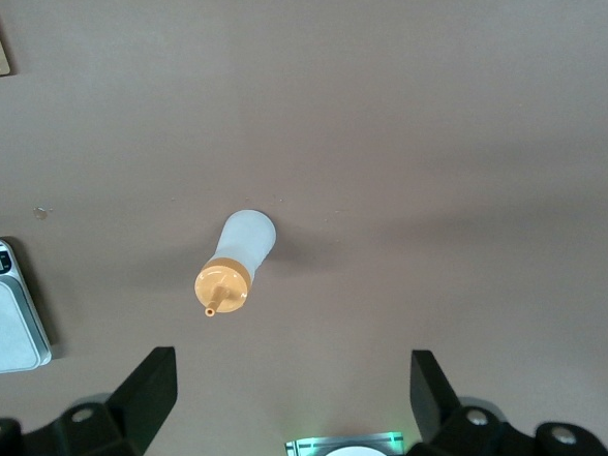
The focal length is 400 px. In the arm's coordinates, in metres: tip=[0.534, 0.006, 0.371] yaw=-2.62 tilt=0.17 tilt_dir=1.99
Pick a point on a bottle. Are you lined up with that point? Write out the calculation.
Bottle: pixel (222, 283)
Going straight down, the gripper lands at: (316, 177)
Error right in the image ≈ -0.090 m
Error up in the image ≈ -0.074 m
Image right, in the arm's axes = (cos(yaw), sin(yaw)) = (cos(-2.62), sin(-2.62)) = (-0.867, -0.498)
Image up, in the arm's axes = (-sin(yaw), cos(yaw)) = (0.498, -0.867)
Move = error right * image right + error up * image up = -0.090 * (-0.867, -0.498) + (-0.074) * (0.498, -0.867) = (0.041, 0.109) m
New position = tip + move = (0.534, 0.006) + (0.041, 0.109) = (0.575, 0.115) m
Distance to move = sqrt(0.041^2 + 0.109^2) = 0.116 m
Lined up (within 0.02 m)? 0.116 >= 0.02, so no
